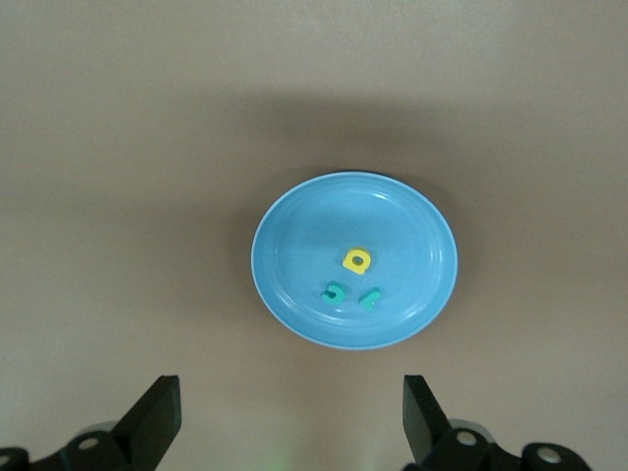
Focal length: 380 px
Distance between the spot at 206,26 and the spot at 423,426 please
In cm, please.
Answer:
32.2cm.
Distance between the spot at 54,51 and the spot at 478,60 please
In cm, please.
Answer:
35.6cm.
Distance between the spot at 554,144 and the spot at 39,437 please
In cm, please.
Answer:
78.8cm.
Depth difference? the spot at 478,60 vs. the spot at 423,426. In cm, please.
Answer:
17.7cm.
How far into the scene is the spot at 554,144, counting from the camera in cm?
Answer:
31.9cm.
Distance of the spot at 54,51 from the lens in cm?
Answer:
32.6cm.
